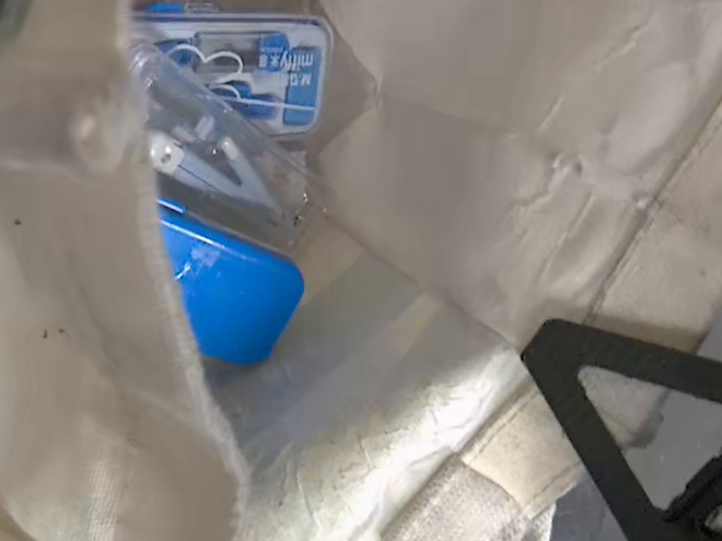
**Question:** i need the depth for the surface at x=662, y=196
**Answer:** Approx. 23.4 centimeters

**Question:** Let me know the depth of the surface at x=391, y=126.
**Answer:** Approx. 29.3 centimeters

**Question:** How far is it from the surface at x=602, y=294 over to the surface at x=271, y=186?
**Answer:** Approx. 12.7 centimeters

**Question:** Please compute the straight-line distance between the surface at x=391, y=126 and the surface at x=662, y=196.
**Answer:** Approx. 9.8 centimeters

